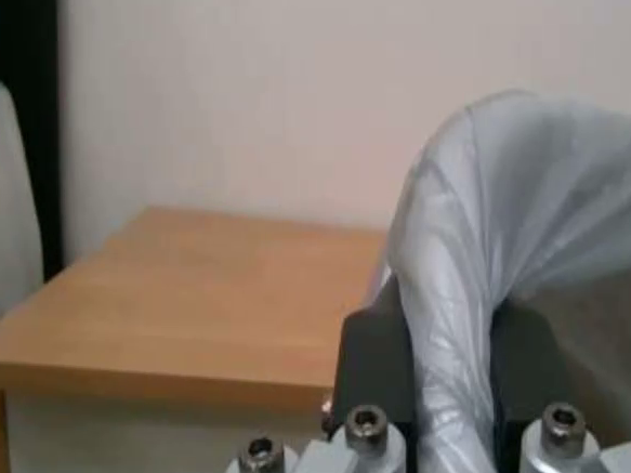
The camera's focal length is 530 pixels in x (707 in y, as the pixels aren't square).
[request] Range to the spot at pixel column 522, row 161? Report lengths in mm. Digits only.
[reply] 121
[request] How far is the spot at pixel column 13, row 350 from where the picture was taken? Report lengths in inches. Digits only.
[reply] 12.3
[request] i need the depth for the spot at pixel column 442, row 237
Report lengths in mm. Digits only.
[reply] 117
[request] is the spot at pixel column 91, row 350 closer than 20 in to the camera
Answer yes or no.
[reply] yes
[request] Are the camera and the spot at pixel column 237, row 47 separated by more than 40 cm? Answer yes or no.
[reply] yes
